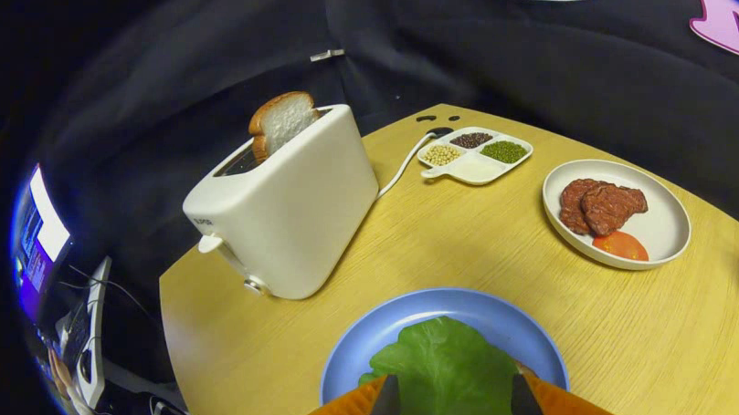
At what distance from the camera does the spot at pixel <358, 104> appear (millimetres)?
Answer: 989
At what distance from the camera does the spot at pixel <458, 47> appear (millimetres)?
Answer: 620
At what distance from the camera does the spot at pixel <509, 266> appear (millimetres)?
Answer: 289
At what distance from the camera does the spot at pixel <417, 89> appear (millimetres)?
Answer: 843
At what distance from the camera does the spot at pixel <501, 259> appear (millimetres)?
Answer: 300
